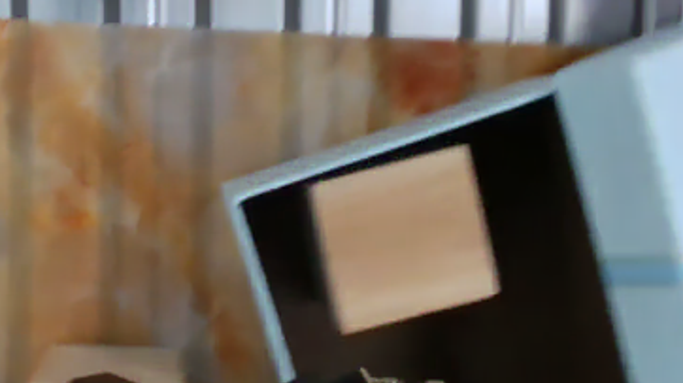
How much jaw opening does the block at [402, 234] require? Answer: 6.3 centimetres
